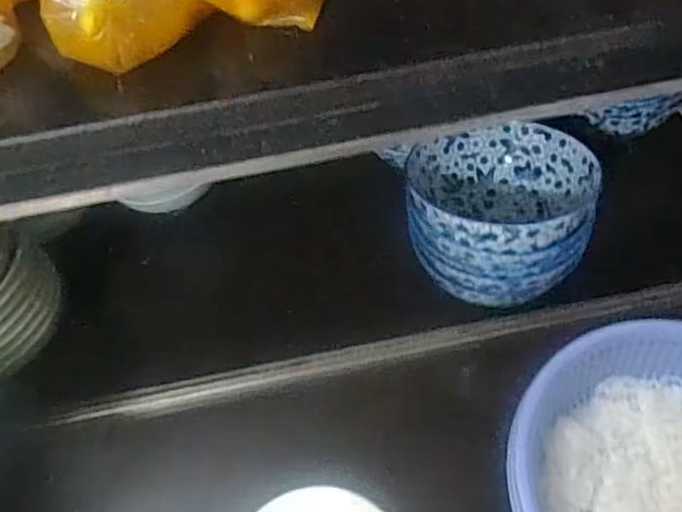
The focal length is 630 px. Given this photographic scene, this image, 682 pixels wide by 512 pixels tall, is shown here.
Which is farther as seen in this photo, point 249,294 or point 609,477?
point 249,294

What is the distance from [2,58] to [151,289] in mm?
442

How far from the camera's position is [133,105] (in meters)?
0.477

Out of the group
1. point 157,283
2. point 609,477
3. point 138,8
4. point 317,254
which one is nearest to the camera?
point 138,8

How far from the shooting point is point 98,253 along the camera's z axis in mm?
807

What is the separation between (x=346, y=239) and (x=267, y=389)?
0.966ft

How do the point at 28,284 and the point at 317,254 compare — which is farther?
the point at 317,254

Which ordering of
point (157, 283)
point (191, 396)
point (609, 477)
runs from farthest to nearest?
point (157, 283) → point (191, 396) → point (609, 477)

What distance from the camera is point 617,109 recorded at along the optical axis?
2.634 ft

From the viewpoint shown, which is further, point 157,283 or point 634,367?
point 157,283

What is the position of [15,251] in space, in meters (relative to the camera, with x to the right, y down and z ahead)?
(-0.349, -0.005, 0.683)

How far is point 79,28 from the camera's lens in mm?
409

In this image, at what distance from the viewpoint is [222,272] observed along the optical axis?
35.71 inches

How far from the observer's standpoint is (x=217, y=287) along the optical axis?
2.959ft

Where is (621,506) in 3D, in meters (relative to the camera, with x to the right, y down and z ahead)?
(0.256, 0.227, 0.581)

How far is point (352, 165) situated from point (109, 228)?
1.203 ft

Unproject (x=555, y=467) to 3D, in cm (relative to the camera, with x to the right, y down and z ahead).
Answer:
(20.4, 20.1, 60.7)

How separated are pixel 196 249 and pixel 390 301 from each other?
12.61 inches

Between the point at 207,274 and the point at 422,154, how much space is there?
0.364 m

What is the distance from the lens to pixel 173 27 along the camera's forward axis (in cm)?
44.7

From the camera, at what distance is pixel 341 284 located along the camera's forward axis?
98.3 centimetres

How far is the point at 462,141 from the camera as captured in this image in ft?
2.424

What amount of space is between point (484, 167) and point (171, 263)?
0.437 metres
